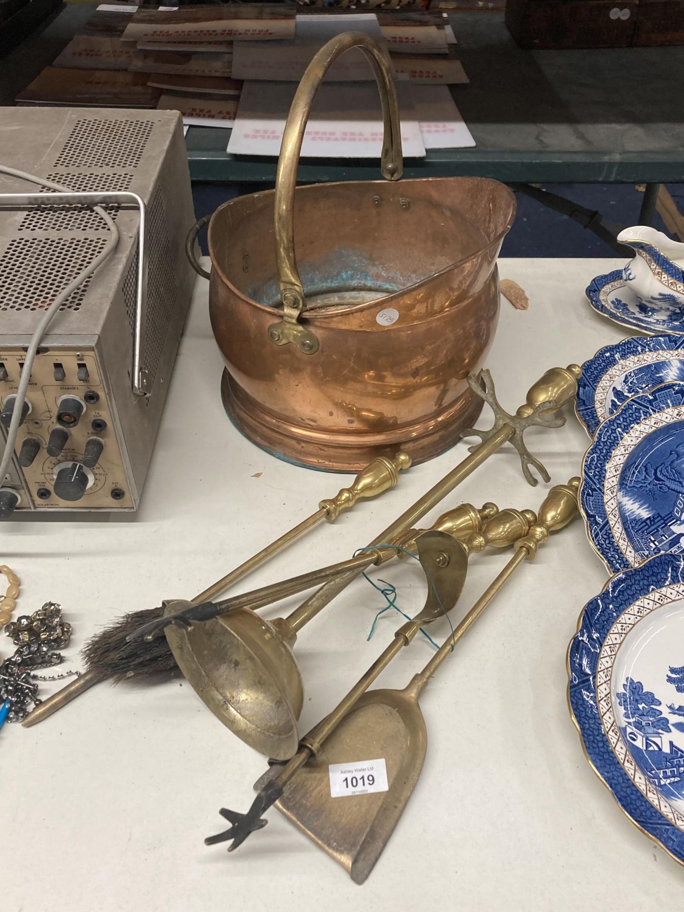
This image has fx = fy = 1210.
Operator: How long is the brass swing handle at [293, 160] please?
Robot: 297 mm
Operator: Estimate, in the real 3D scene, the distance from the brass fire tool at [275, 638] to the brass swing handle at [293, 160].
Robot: 429 mm
